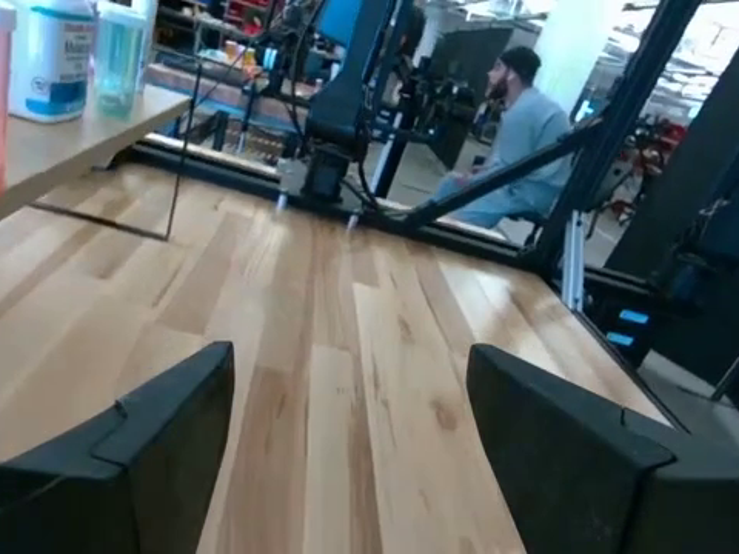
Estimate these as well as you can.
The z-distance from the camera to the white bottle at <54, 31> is 24 cm.
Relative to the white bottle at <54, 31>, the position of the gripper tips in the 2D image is lower.
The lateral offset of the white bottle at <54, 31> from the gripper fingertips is 14 cm left.
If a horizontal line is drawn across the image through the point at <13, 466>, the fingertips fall above it.
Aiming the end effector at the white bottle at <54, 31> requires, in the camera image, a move up.
